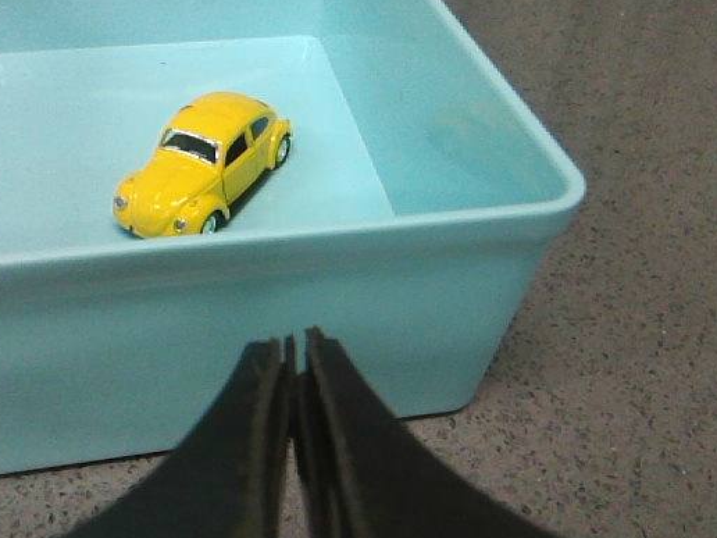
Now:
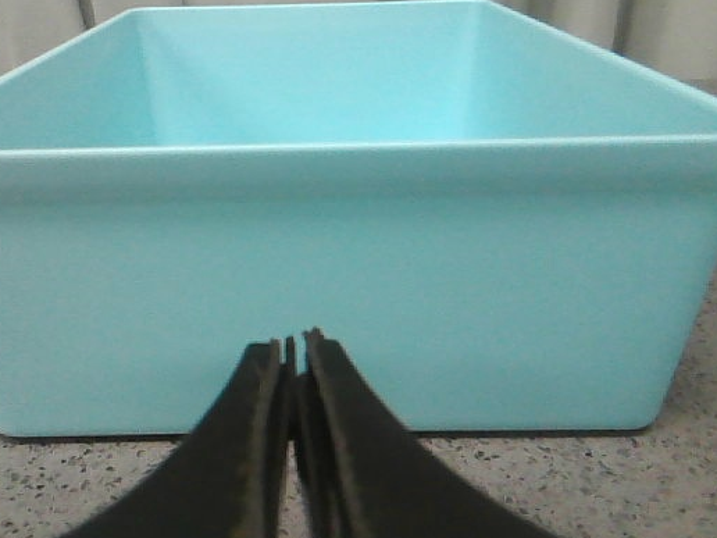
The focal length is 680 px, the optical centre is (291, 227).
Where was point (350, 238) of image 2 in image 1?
[171, 315]
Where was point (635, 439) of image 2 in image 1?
[453, 418]
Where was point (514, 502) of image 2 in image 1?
hidden
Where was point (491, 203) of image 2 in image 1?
[311, 275]
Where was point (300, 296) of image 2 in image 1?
[126, 363]
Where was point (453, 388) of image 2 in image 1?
hidden
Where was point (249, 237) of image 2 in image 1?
[59, 325]
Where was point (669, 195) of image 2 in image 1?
[481, 254]
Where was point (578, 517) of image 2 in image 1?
hidden
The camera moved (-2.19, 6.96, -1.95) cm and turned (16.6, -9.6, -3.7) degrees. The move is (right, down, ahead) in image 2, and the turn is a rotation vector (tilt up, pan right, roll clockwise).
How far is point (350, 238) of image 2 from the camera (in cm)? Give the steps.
Same point in image 1: (171, 315)
Lens distortion: small
With the camera's turn undone = (171, 315) rotated by (-16.6, 9.6, 3.7) degrees = (269, 521)
Parallax in y = 521 − 238 = 283 px
Pixels from centre = 521 − 227 = 294 px
Depth = (focal length × move down − pixels from centre × move ahead) ÷ parallax = (680 × 6.96 − 294 × (-1.95)) ÷ 283 = (4732.8 − (-573.3)) ÷ 283 = 5306.1 ÷ 283 = 18.7 cm
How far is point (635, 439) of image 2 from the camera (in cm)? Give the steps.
Same point in image 1: (453, 418)
Lens distortion: small
With the camera's turn undone = (453, 418) rotated by (-16.6, 9.6, 3.7) degrees = (592, 695)
Parallax in y = 695 − 439 = 256 px
Pixels from centre = 695 − 227 = 468 px
Depth = (focal length × move down − pixels from centre × move ahead) ÷ parallax = (680 × 6.96 − 468 × (-1.95)) ÷ 256 = (4732.8 − (-912.6)) ÷ 256 = 5645.4 ÷ 256 = 22.1 cm
